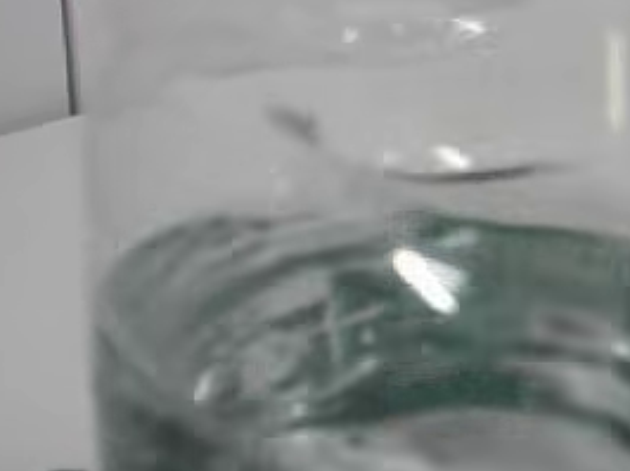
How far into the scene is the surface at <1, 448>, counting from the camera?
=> The depth is 23.1 centimeters.
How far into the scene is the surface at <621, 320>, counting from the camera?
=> The depth is 27.4 centimeters.
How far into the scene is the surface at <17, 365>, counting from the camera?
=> The depth is 25.9 centimeters.
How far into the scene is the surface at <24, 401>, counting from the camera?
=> The depth is 24.5 centimeters.
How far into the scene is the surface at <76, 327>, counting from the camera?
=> The depth is 27.3 centimeters.
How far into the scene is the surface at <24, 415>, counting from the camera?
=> The depth is 24.1 centimeters.
